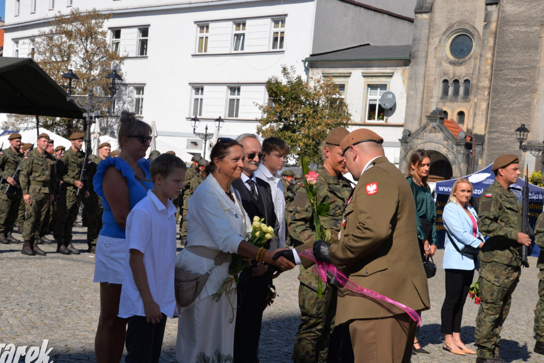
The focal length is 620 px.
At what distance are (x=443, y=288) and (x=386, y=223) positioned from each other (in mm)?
9107

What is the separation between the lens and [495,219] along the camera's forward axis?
670 centimetres

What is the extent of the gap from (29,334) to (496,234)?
4959mm

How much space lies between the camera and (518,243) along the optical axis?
6.63 meters

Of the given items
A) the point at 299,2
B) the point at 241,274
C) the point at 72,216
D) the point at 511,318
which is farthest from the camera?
the point at 299,2

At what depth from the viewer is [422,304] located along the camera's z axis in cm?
392

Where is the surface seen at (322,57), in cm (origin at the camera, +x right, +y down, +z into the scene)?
(278, -682, 3388)

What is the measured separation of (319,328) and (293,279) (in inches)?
245

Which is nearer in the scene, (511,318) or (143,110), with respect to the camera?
(511,318)

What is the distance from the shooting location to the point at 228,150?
4572 millimetres

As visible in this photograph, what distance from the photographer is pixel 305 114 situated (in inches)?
1156

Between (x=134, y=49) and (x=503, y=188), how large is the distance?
125 feet

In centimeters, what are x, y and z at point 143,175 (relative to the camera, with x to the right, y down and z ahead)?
(-103, -4, 491)

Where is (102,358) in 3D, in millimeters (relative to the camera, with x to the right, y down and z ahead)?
(-1250, 1304, 4533)

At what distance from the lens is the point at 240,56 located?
36.9m

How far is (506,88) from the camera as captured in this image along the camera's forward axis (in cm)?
2917

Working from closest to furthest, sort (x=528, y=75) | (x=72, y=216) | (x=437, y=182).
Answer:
1. (x=72, y=216)
2. (x=437, y=182)
3. (x=528, y=75)

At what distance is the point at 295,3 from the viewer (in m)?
35.0

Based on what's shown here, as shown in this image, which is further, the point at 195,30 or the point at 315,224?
the point at 195,30

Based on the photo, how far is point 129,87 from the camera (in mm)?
42552

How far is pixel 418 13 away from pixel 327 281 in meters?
29.2

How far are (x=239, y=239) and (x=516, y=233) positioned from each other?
139 inches

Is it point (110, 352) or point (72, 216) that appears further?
point (72, 216)
